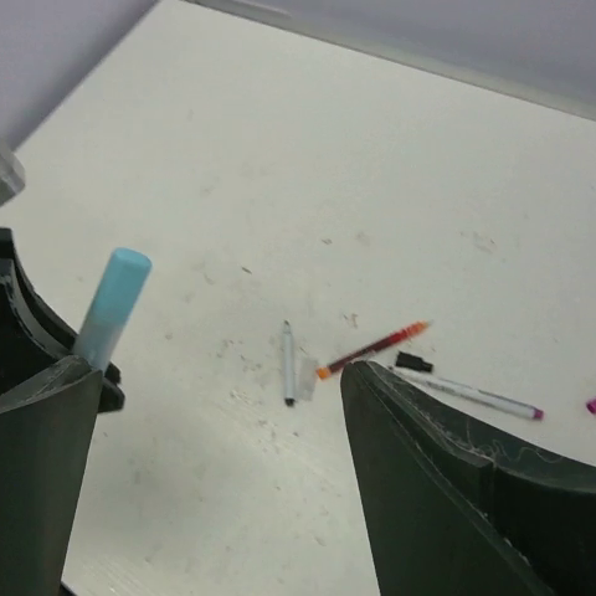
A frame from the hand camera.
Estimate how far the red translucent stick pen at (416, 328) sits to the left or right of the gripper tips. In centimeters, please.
18.5 right

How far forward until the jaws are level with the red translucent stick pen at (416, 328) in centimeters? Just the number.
22.9

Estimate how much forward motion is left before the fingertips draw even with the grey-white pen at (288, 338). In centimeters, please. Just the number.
23.5

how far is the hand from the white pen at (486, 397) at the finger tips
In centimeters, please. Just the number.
40.8

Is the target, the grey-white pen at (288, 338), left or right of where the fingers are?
right

